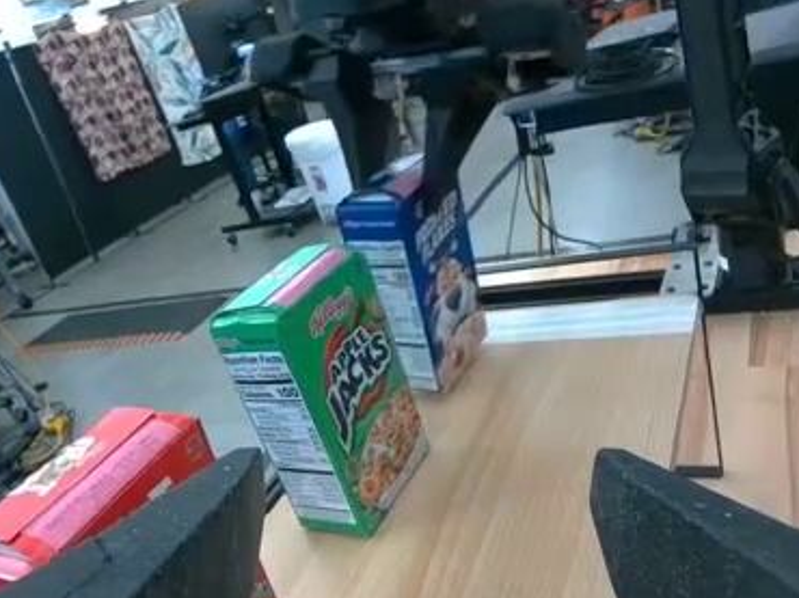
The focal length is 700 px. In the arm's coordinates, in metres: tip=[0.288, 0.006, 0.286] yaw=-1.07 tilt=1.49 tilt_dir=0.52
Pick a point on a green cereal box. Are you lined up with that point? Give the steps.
Green cereal box: at (301, 331)
Where the gripper would land if lowered straight down: below the image
Gap right in the image ≈ -0.051 m
Gap up in the image ≈ 0.180 m
Image right, in the arm's axes = (cos(yaw), sin(yaw)) = (cos(-1.07), sin(-1.07)) = (0.480, -0.877)
Image up, in the arm's axes = (-sin(yaw), cos(yaw)) = (0.877, 0.480)
Move = gap right × image right + gap up × image up = -0.051 × (0.480, -0.877) + 0.180 × (0.877, 0.480) = (0.133, 0.131) m
Target = tip + move = (0.288, 0.006) + (0.133, 0.131) = (0.421, 0.137) m
Length of the move = √(0.133² + 0.131²) = 0.187 m
Lined up (within 0.02 m)? 0.187 ≥ 0.02, so no
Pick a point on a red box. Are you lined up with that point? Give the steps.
Red box: at (141, 450)
Where the gripper would land if lowered straight down: below the image
Gap right in the image ≈ -0.091 m
Gap up in the image ≈ 0.091 m
Image right, in the arm's axes = (cos(yaw), sin(yaw)) = (cos(-1.07), sin(-1.07)) = (0.480, -0.877)
Image up, in the arm's axes = (-sin(yaw), cos(yaw)) = (0.877, 0.480)
Move = gap right × image right + gap up × image up = -0.091 × (0.480, -0.877) + 0.091 × (0.877, 0.480) = (0.036, 0.123) m
Target = tip + move = (0.288, 0.006) + (0.036, 0.123) = (0.324, 0.129) m
Length of the move = √(0.036² + 0.123²) = 0.128 m
Lined up (within 0.02 m)? 0.128 ≥ 0.02, so no
